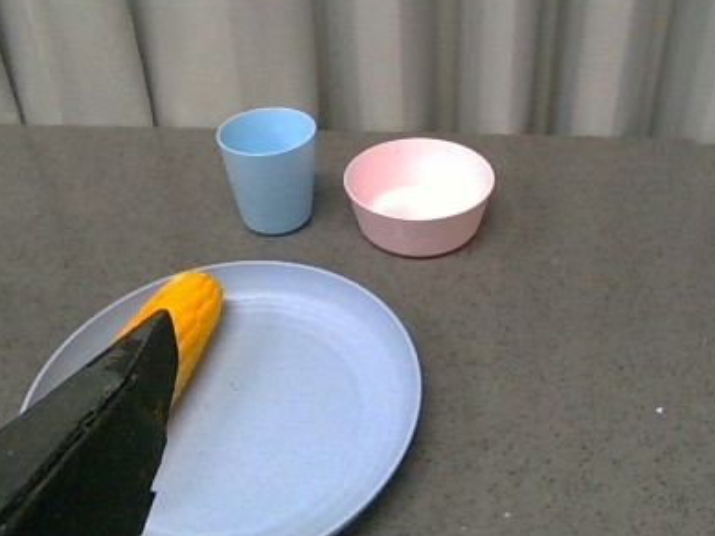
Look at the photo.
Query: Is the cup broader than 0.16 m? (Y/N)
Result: N
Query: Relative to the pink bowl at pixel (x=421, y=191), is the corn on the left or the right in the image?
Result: left
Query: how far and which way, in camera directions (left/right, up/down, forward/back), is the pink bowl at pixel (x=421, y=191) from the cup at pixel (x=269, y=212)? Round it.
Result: 0.12 m to the right, 0.01 m up and 0.06 m forward
